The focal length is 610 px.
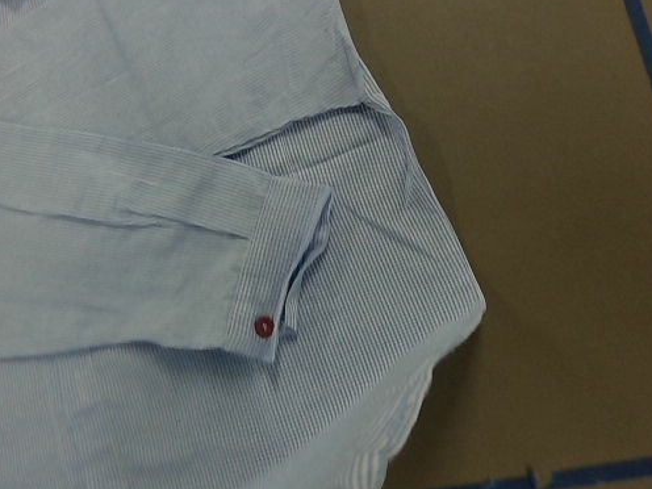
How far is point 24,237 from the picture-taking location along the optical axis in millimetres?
426

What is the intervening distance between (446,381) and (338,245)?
0.106 m

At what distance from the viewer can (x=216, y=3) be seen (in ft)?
1.397

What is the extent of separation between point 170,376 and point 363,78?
23.5 centimetres

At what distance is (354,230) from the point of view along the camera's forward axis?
1.284ft

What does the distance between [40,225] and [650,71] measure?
1.377 ft

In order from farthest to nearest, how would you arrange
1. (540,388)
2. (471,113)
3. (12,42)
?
1. (12,42)
2. (471,113)
3. (540,388)

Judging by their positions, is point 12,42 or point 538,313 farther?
point 12,42

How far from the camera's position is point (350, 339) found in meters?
0.379

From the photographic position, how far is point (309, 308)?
15.14 inches

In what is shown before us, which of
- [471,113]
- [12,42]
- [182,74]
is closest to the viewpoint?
[471,113]

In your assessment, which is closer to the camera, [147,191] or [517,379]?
[517,379]

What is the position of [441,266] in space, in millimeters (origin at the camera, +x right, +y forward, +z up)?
(71, 379, -13)

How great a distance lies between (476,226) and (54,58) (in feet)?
1.093

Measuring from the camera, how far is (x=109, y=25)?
44.5cm

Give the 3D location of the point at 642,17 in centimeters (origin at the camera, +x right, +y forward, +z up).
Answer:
(20.2, 38.5, 14.5)

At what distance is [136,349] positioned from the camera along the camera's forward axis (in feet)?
1.316

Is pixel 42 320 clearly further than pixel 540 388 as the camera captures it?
Yes

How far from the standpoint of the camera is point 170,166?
0.412 meters

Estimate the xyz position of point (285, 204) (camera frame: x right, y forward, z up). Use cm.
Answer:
(-2.6, 39.3, 2.6)

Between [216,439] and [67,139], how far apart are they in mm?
238

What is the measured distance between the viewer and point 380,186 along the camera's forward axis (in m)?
0.394

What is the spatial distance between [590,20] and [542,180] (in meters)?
0.112
